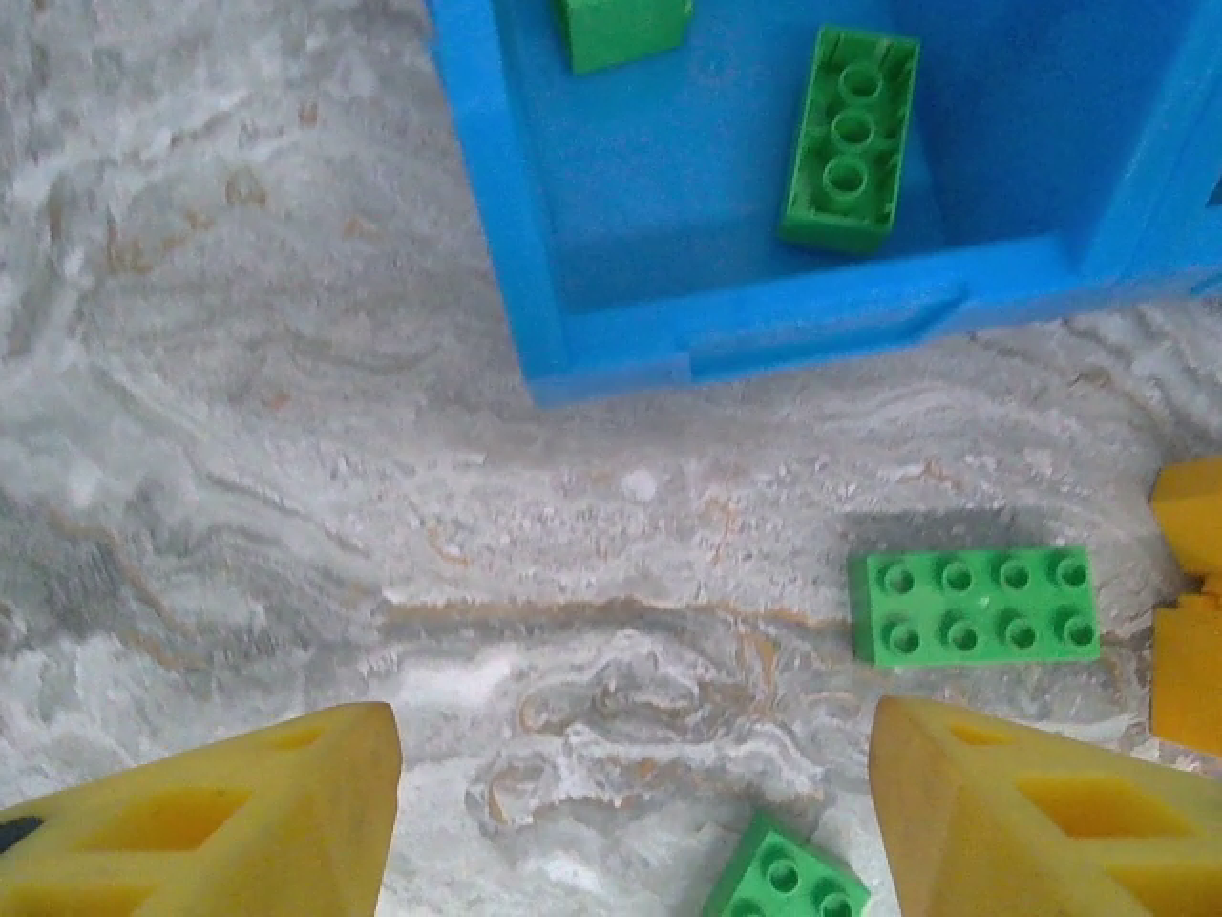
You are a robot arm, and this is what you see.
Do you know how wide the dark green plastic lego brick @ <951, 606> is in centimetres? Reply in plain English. Just about 3.1 cm.
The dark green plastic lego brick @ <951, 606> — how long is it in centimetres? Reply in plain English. 6.6 cm.
